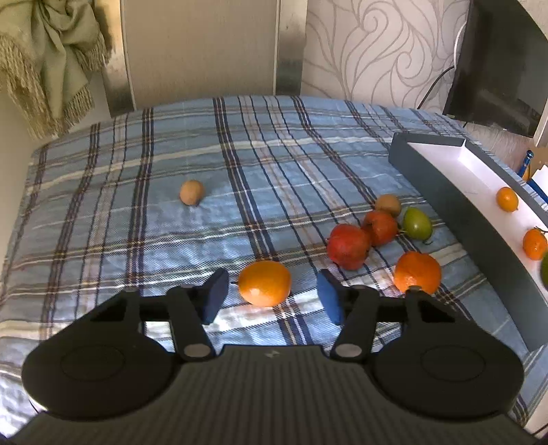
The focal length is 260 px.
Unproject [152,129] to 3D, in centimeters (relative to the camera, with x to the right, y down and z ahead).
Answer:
(-16.8, -11.8, 31.3)

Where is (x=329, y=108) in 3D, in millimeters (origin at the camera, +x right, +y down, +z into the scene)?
(95, -179, 400)

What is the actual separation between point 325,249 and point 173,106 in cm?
29.4

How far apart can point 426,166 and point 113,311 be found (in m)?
0.30

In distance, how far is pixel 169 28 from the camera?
337 millimetres

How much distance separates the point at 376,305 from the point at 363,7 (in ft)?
2.05

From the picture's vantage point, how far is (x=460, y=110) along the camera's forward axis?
1.868ft

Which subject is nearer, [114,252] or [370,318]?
[370,318]

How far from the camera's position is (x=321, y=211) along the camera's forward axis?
9.28 inches

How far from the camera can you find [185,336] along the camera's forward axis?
0.215 feet

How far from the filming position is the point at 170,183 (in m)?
0.26

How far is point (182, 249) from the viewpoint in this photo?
0.20 metres

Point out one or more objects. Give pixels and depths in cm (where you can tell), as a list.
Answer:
- plaid cloth (137, 223): 21.3 cm
- green fruit (417, 223): 20.3 cm
- fringed green cloth (51, 62)
- orange (264, 282): 15.4 cm
- lone brown fruit (191, 192): 22.6 cm

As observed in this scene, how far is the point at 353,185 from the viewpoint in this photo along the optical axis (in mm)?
266

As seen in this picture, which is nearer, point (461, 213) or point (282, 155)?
point (461, 213)

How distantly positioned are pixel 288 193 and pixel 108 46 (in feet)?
1.39

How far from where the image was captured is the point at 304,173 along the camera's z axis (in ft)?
0.92

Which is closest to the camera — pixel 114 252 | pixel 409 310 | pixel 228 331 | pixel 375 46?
pixel 409 310
